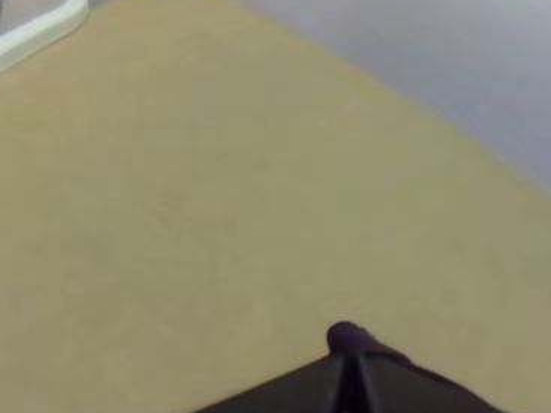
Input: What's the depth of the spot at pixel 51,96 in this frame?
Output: 29.1 centimetres
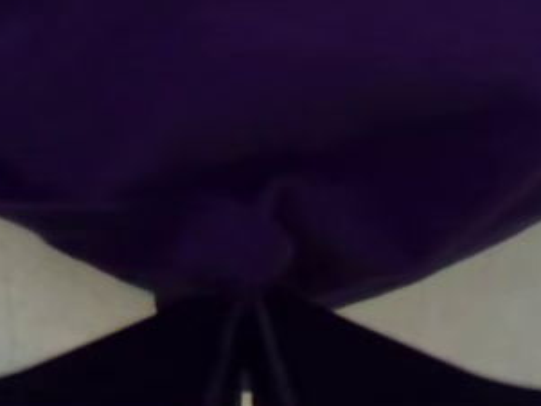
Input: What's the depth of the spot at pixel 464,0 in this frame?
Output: 13.3 centimetres
